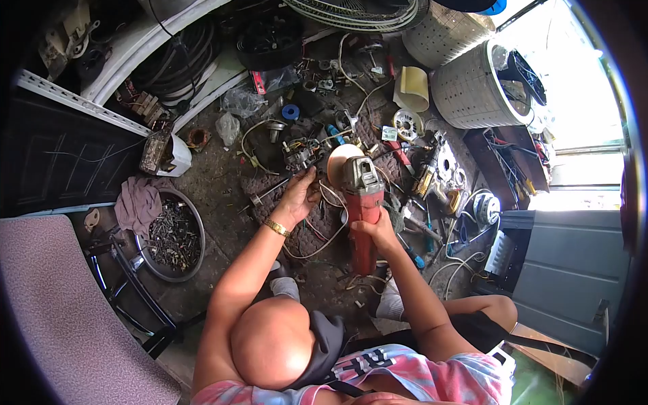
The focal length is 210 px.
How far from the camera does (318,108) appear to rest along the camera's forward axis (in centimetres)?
59.3

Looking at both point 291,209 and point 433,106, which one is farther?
point 433,106

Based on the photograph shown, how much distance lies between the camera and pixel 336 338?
26.5 centimetres

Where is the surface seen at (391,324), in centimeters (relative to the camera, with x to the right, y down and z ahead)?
(26.5, 47.1, 68.6)

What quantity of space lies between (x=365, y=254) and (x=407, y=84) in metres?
0.548

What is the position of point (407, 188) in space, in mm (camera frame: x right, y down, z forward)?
(281, -49, 671)

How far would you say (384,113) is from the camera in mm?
671

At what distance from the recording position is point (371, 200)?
0.390 metres

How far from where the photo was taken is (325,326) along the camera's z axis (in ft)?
0.927

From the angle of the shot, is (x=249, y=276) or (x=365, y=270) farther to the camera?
(x=365, y=270)

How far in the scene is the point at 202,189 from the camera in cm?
60.3

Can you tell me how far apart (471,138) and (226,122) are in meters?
0.902

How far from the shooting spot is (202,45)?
1.255 feet

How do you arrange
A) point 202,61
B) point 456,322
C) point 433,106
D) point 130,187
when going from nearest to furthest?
point 456,322, point 202,61, point 130,187, point 433,106

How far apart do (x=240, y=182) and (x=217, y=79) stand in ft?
1.161

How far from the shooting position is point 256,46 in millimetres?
464

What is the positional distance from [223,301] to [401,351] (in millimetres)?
308

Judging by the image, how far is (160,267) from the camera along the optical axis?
1.739ft

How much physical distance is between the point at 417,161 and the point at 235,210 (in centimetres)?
63.2

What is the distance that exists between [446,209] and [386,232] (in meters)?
0.409

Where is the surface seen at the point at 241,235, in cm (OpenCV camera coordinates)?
(-26.0, 10.3, 62.1)

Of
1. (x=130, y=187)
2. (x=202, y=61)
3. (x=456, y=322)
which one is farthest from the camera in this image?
(x=130, y=187)

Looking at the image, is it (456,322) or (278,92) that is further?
(278,92)
